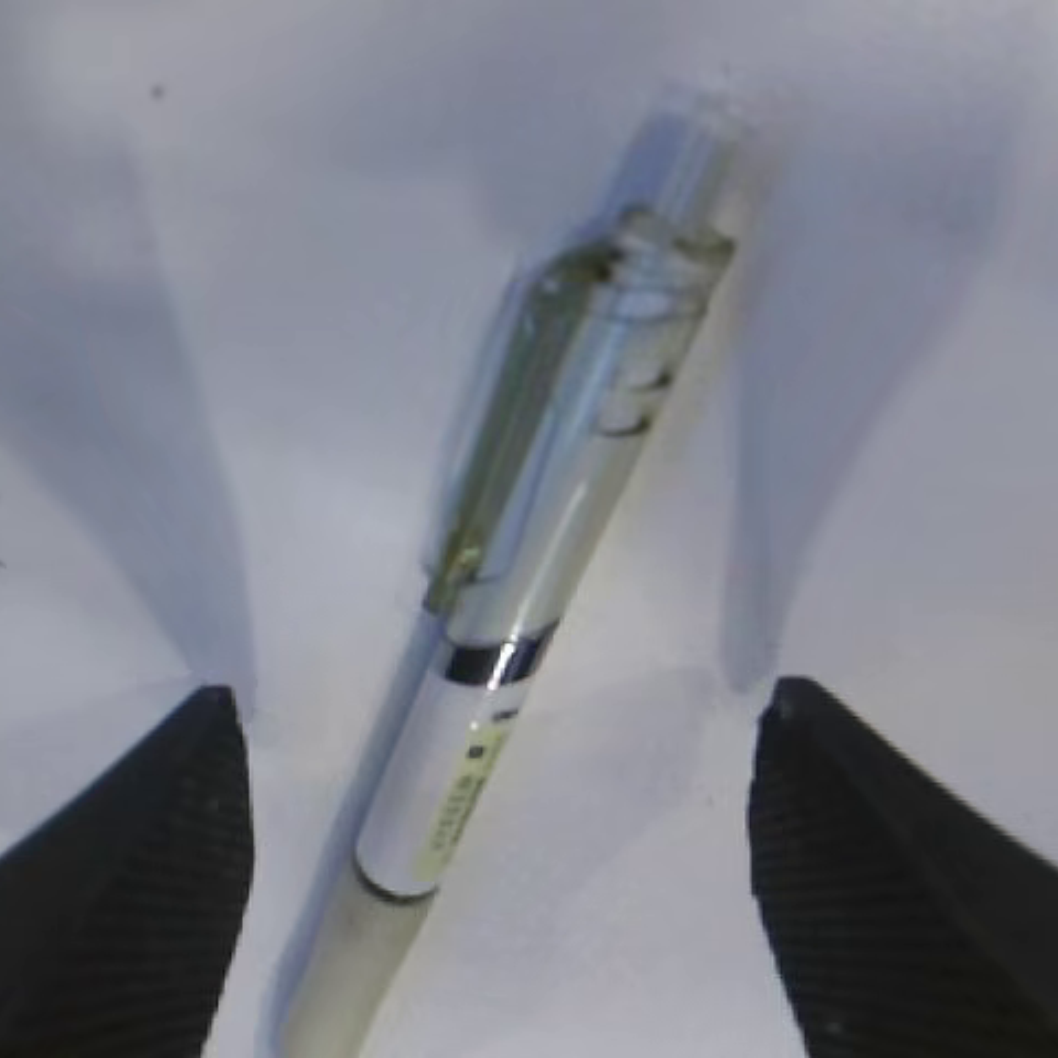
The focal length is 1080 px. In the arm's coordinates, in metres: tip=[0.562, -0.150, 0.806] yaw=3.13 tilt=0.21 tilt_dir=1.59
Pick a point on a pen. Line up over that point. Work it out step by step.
Pen: at (611, 314)
Going straight down, the gripper lands at: (494, 713)
Gap right in the picture ≈ 0.010 m
Gap up in the picture ≈ 0.047 m
Picture right, in the arm's axes = (cos(yaw), sin(yaw)) = (cos(3.13), sin(3.13)) = (-1.000, 0.012)
Picture up, in the arm's axes = (-sin(yaw), cos(yaw)) = (-0.012, -1.000)
Move = gap right * picture right + gap up * picture up = 0.010 * (-1.000, 0.012) + 0.047 * (-0.012, -1.000) = (-0.011, -0.047) m
Target = tip + move = (0.562, -0.150) + (-0.011, -0.047) = (0.551, -0.197) m
Distance to move = sqrt((-0.011)^2 + (-0.047)^2) = 0.048 m
Lined up to begin with (within 0.02 m)? 0.048 >= 0.02, so no
